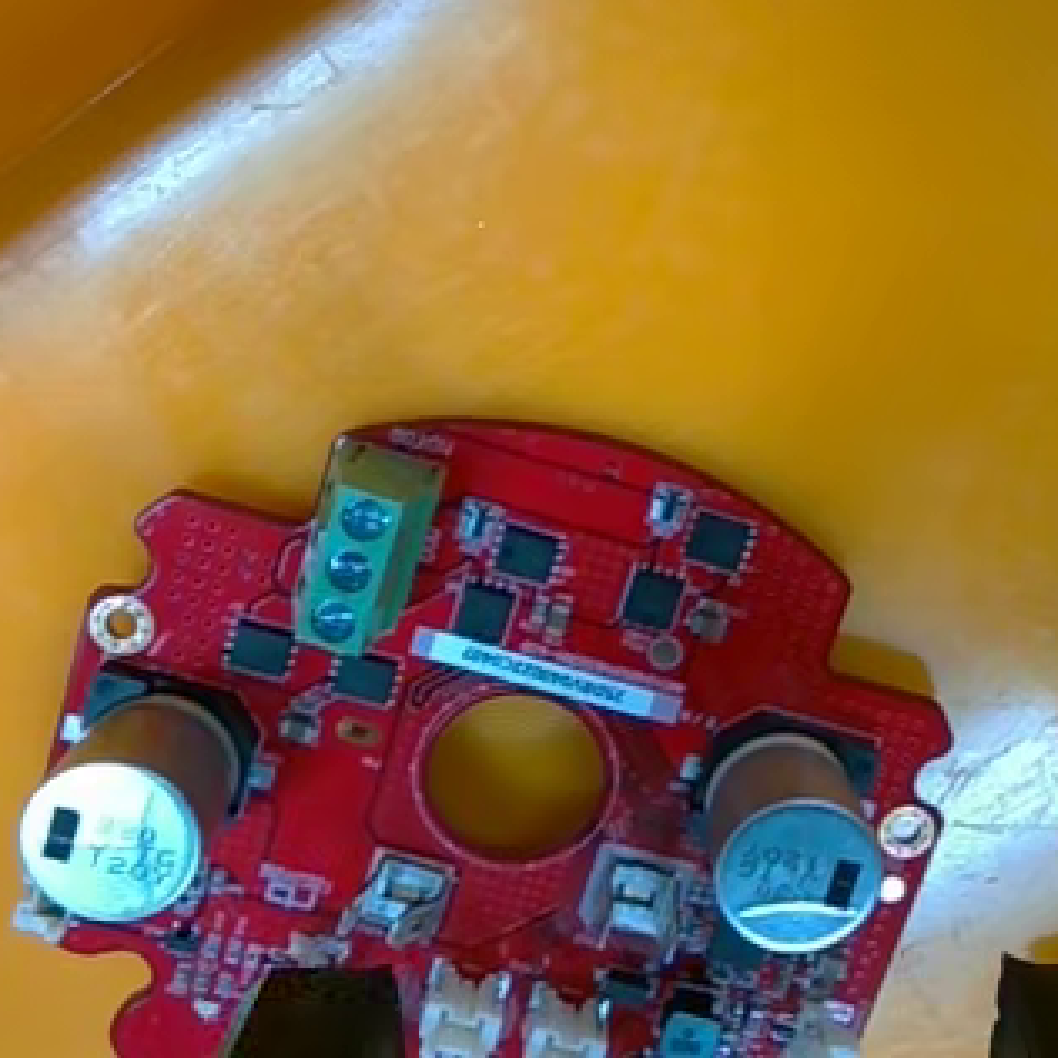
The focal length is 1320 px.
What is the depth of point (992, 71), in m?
0.121
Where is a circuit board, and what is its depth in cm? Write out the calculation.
Position in the image: (306, 688)
Edges: (75, 658), (887, 962)
Span in the image = sqrt((887 - 75)**2 + (962 - 658)**2) = 867 px
Actual span ~ 9.1 cm
Distance = focal length * actual span / span in the image = 1320 * 9.1 / 867 = 13.9 cm
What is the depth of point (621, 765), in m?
0.138
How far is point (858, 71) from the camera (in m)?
0.121
